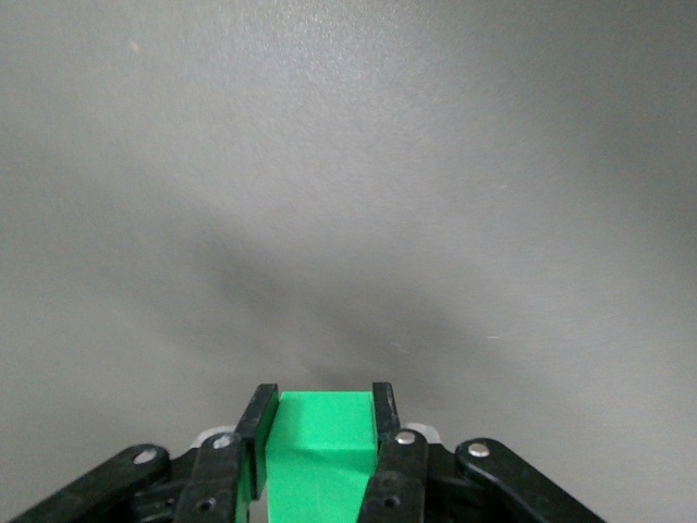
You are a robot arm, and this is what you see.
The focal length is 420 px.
Please compare the green cube at (318, 450) and the spot at (613, 179) and say which is nearer to the camera. Use a full sentence.
Checking the green cube at (318, 450) against the spot at (613, 179), the one with less depth is the green cube at (318, 450).

please estimate depth for the spot at (480, 155)
Use a full sentence.
The camera sees the spot at (480, 155) at a depth of 21 cm.

Which is nearer in depth, the spot at (295, 165) or the spot at (594, 483)? Use a full sentence.
In the depth comparison of the spot at (295, 165) and the spot at (594, 483), the closer one is the spot at (295, 165).

whats closer to the camera the spot at (465, 131) or the spot at (58, 474)
Use a full sentence.
From the camera's viewpoint, the closer of the spot at (465, 131) and the spot at (58, 474) is the spot at (465, 131).

The spot at (314, 105) is how far from the camera? Use a full sentence.
The spot at (314, 105) has a depth from the camera of 20 cm.

Please compute the straight-line distance between the spot at (314, 105) and the green cube at (318, 450). Use a full sentence.
A string stretched from the spot at (314, 105) to the green cube at (318, 450) would measure 15 cm.

